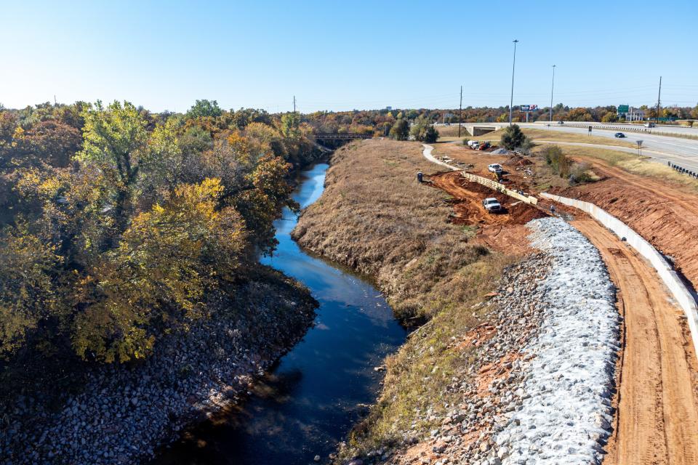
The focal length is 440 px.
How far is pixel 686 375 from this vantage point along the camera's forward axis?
1558 centimetres

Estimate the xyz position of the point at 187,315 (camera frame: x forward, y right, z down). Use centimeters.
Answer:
(2400, -875, 450)

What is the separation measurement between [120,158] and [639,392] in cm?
2751

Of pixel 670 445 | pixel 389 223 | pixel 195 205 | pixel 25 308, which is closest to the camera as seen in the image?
pixel 670 445

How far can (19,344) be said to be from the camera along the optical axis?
1747 cm

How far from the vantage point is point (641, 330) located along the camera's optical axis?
18812mm

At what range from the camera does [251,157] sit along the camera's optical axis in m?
39.5

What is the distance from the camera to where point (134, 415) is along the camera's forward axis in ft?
64.3

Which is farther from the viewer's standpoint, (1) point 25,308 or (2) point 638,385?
(1) point 25,308

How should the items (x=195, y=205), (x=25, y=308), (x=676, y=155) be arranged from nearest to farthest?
(x=25, y=308), (x=195, y=205), (x=676, y=155)

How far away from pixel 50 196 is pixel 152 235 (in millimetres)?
5383

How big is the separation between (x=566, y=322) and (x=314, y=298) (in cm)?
1852

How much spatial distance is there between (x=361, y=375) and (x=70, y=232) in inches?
634

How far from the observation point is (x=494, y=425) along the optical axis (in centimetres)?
1515

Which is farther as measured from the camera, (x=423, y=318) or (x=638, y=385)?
(x=423, y=318)

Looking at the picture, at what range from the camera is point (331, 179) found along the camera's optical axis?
7719cm

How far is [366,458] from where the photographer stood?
55.5ft

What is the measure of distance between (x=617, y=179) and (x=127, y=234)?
46996 mm

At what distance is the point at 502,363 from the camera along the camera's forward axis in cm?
1919

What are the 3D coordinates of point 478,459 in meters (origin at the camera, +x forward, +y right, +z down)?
(13.79, 4.03, 7.06)

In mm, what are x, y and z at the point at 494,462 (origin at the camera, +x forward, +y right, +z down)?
(13273, 4338, 6882)

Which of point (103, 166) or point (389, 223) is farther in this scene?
point (389, 223)

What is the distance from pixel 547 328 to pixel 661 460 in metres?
8.60
